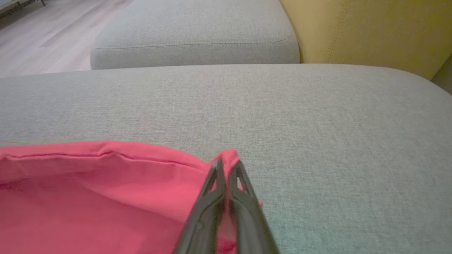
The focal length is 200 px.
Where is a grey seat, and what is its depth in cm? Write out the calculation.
Location: (183, 26)
Opposite edges: (104, 29), (290, 23)
Apparent span = sqrt((290 - 104)^2 + (29 - 23)^2) = 186 px
Physical span ≈ 49.7 cm
Depth = focal length * physical span / apparent span = 200 * 49.7 / 186 = 53.4 cm
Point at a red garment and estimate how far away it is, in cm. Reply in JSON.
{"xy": [79, 206], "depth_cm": 15.1}
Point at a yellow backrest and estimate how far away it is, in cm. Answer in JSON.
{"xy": [394, 27], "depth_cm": 37.2}
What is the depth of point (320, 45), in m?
0.450
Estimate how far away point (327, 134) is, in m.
0.206
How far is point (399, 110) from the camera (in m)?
0.234
